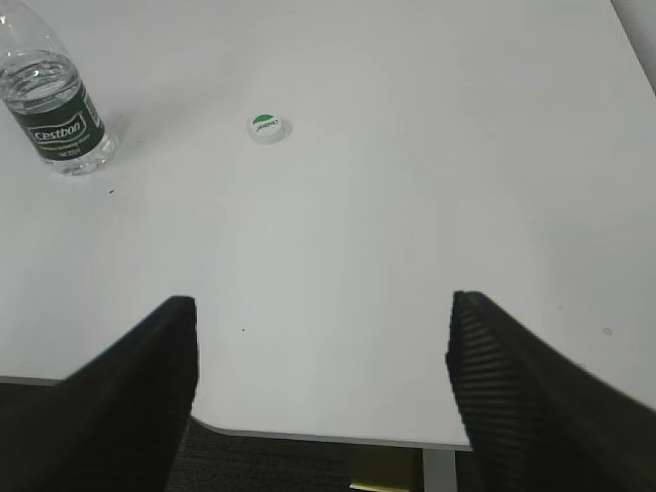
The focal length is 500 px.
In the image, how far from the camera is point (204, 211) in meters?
0.430

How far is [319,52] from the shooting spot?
56.0 cm

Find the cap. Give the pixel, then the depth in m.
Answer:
[268,127], 0.480 m

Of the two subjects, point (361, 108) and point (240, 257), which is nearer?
point (240, 257)

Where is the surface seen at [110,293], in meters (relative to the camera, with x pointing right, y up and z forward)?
(-0.167, -0.050, 0.383)

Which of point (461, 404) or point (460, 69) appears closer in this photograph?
point (461, 404)

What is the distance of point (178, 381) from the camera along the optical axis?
0.348 ft

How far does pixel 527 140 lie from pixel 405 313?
0.225 metres

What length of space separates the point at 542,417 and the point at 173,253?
365mm

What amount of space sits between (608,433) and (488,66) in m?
0.542

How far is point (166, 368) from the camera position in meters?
0.099

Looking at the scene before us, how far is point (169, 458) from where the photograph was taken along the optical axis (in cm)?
10.3

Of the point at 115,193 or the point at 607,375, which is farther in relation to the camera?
the point at 115,193

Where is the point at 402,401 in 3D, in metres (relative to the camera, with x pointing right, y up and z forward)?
(0.049, -0.118, 0.341)

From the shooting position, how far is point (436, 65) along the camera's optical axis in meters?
0.550

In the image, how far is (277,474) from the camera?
0.941 metres

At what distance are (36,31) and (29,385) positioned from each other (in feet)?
0.825

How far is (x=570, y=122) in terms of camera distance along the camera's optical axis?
0.502m
